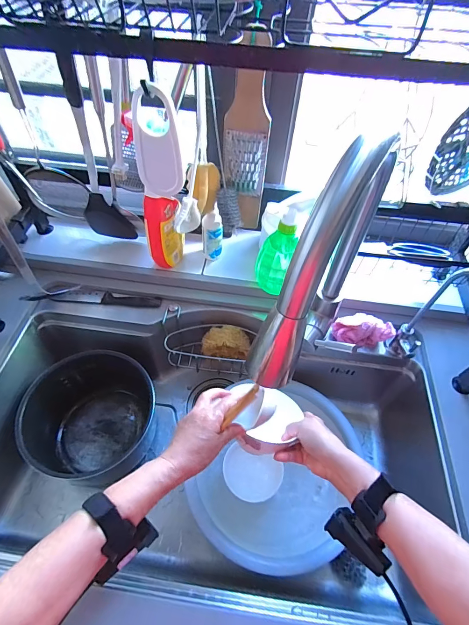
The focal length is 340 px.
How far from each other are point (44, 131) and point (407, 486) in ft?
4.040

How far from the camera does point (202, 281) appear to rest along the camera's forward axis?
677 millimetres

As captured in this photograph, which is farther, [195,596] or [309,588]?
[309,588]

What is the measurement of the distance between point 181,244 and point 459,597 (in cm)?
62.5

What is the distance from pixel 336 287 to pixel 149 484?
380 mm

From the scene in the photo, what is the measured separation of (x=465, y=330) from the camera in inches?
23.90

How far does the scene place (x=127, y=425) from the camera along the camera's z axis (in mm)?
737

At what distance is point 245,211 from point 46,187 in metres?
0.437

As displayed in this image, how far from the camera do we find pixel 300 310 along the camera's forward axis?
29.7cm

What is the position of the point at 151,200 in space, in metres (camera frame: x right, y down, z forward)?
(-0.139, -0.188, 0.564)

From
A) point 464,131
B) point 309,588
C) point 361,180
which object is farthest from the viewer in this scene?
point 309,588

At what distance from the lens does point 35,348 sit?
68.5cm

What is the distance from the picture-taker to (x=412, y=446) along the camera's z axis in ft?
2.028

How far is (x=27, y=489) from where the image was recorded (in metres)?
0.656

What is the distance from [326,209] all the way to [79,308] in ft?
1.947

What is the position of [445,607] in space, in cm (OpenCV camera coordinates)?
(19.0, 26.6, 30.4)

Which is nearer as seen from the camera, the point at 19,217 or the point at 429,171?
the point at 429,171

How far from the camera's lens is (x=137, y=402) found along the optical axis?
77.3 centimetres

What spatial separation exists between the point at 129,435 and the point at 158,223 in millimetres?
451

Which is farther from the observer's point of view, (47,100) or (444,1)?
(47,100)

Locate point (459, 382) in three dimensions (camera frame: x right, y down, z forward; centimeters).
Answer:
(38.8, 12.0, 58.1)

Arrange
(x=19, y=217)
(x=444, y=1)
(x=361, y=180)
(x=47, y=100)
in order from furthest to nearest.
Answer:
1. (x=47, y=100)
2. (x=19, y=217)
3. (x=444, y=1)
4. (x=361, y=180)

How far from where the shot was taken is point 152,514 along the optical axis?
2.093 ft
